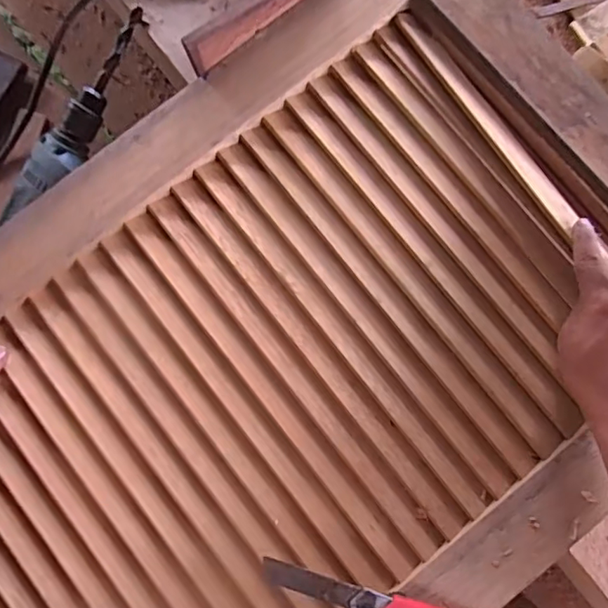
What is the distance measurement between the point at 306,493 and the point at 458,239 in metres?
0.251

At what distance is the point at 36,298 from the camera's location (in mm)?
480

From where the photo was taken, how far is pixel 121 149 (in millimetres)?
490

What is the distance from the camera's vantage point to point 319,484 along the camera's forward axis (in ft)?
1.387

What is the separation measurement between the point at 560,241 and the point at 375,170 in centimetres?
16.9

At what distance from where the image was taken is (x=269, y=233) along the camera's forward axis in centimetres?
47.0

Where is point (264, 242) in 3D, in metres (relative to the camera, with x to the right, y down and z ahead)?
(-0.031, -0.050, 0.468)

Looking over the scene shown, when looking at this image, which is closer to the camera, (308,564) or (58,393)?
(308,564)

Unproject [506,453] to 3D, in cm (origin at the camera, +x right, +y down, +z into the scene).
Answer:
(16.7, 12.3, 40.8)

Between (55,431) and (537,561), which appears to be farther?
(55,431)

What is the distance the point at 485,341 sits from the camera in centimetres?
42.9

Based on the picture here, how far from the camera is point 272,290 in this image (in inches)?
18.09

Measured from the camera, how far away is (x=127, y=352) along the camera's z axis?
46.2cm

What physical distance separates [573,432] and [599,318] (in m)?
0.102

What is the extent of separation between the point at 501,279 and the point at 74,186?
0.374m

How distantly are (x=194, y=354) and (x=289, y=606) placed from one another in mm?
219

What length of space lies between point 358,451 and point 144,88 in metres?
0.473

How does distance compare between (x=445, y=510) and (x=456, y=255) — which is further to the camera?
(x=456, y=255)

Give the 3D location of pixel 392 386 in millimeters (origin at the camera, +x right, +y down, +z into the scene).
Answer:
(75, 70, 429)

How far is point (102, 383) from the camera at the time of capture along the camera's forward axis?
46.1 cm

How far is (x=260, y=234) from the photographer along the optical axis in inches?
18.53
